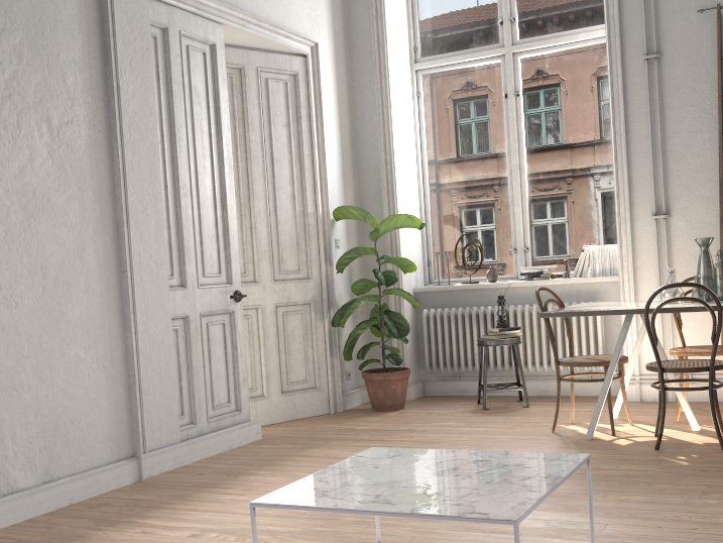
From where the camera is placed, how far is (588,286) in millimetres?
7079

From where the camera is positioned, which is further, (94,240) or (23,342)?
(94,240)

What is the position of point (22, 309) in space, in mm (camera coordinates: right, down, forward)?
(-1659, 186, 4381)

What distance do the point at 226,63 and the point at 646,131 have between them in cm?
312

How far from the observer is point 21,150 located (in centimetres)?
445

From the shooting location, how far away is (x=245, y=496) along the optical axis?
4.46 metres

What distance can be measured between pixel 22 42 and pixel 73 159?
2.05ft

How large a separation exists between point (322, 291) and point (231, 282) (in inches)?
47.8

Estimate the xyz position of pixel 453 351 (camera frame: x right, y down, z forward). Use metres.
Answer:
(0.76, 0.67, 7.41)

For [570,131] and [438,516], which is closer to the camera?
[438,516]

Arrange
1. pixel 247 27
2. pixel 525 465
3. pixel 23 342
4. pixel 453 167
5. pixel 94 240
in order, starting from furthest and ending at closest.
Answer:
pixel 453 167 → pixel 247 27 → pixel 94 240 → pixel 23 342 → pixel 525 465

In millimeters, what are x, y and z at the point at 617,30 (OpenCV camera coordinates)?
(1883, -1765, 6637)

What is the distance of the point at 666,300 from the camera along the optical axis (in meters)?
4.85

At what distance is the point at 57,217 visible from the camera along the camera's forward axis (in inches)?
182

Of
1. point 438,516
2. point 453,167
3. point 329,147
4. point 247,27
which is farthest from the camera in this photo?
point 453,167

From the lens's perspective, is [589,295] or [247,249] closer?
[247,249]

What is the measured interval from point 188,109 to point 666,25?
347 cm

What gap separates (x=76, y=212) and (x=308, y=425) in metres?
2.56

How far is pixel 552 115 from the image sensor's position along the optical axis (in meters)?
7.42

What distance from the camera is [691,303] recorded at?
17.2 ft

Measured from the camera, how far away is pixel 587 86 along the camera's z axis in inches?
287

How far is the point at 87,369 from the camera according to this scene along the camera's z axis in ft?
15.5

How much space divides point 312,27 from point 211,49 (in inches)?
54.6
